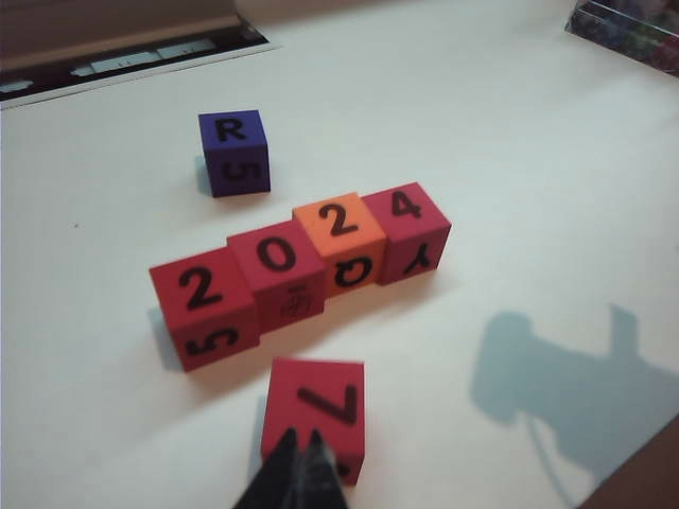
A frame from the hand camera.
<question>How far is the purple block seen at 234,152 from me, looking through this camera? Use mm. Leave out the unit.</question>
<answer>385</answer>
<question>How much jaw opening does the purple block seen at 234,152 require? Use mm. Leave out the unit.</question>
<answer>50</answer>
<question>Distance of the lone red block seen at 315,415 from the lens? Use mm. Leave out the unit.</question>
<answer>243</answer>
